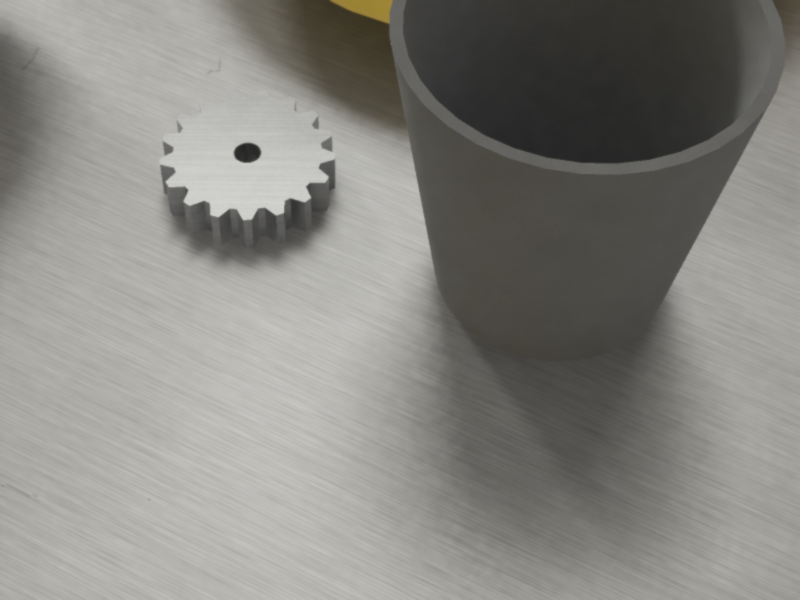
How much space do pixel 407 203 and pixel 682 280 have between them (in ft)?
0.248

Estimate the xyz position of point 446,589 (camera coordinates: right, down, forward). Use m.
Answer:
(0.010, 0.065, 0.355)

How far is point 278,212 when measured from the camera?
0.406m

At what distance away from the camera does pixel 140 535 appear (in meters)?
0.362

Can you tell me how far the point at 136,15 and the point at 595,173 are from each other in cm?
19.7

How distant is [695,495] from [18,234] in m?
0.186

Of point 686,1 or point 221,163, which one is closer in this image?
point 686,1

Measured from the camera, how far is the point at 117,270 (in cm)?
40.8

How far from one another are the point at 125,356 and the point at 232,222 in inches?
1.81

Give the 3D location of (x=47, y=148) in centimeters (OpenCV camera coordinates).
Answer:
(-9.7, -4.2, 43.3)

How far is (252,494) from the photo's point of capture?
0.369 metres

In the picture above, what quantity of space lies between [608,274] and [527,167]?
46 mm

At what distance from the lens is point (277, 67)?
0.454 meters

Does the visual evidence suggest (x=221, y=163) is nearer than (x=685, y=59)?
No

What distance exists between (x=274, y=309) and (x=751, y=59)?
5.23 inches

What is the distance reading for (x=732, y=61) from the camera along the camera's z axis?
364 millimetres

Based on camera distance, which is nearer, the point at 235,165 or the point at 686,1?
the point at 686,1

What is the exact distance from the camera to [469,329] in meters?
0.398

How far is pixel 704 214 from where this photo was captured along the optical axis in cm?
35.7

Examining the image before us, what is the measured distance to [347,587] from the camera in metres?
0.355

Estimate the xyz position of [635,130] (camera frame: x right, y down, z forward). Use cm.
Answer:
(6.0, -4.3, 40.4)
